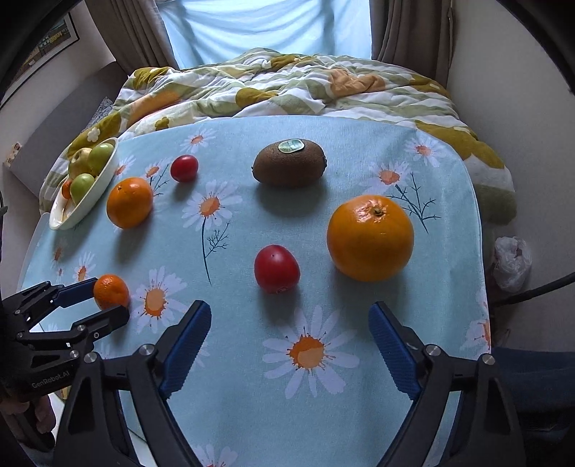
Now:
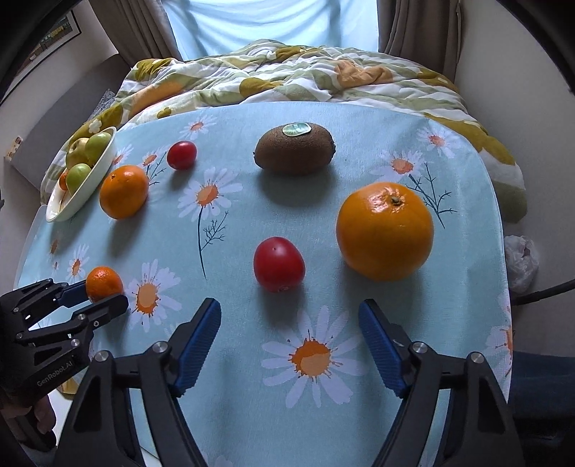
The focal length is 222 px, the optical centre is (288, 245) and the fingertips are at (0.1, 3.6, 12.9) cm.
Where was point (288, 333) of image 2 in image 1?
[286, 331]
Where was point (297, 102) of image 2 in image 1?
[291, 116]
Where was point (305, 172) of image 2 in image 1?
[299, 185]
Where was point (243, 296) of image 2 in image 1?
[244, 298]
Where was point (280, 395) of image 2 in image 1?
[280, 387]
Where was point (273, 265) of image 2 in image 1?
[272, 270]
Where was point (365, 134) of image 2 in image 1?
[355, 147]
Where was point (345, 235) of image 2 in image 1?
[334, 242]
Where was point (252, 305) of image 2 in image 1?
[253, 305]
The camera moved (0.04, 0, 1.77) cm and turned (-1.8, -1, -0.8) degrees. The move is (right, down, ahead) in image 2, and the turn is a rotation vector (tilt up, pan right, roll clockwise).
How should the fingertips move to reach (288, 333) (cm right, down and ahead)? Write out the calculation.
In image 1: (286, 331)
Lens distortion: too large to triangulate
Depth by eye ≈ 12.8 cm
Right of the camera ≈ 0.0 cm
Down from the camera ≈ 5.4 cm
From the fingertips = (right, down, depth) - fingertips = (0.0, 5.4, 12.8) - (0.1, 3.6, 12.9) = (-0.1, 1.8, -0.1) cm
Between the fingers? maybe
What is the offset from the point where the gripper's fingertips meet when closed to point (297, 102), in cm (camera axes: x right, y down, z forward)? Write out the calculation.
In image 1: (291, 116)
Lens distortion: too large to triangulate
Depth by eye ≈ 23.4 cm
Right of the camera ≈ 1.1 cm
Down from the camera ≈ -17.9 cm
From the fingertips = (right, down, depth) - fingertips = (1.1, -17.9, 23.4) - (0.1, 3.6, 12.9) = (1.0, -21.5, 10.5) cm
Between the fingers? no
